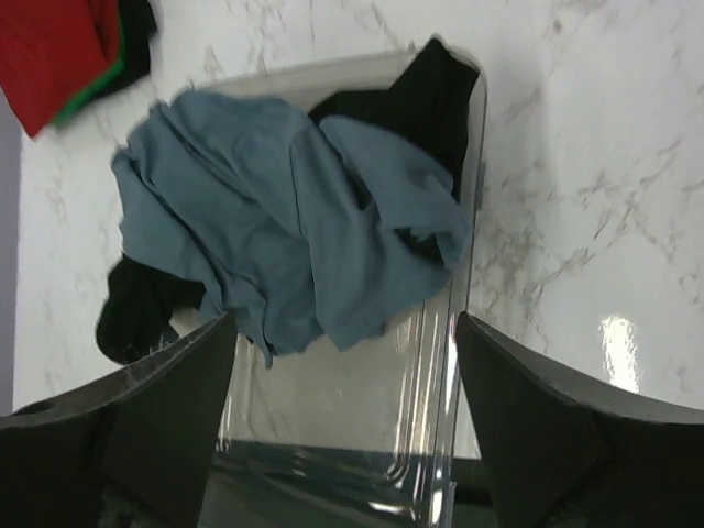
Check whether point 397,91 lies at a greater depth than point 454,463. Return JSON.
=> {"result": false}
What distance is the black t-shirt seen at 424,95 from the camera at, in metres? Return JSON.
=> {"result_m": 0.289}
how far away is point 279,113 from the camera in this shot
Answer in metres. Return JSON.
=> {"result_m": 0.367}
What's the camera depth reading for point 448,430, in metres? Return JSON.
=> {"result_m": 0.373}
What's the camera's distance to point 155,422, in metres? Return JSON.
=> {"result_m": 0.089}
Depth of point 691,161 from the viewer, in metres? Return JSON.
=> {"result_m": 0.311}
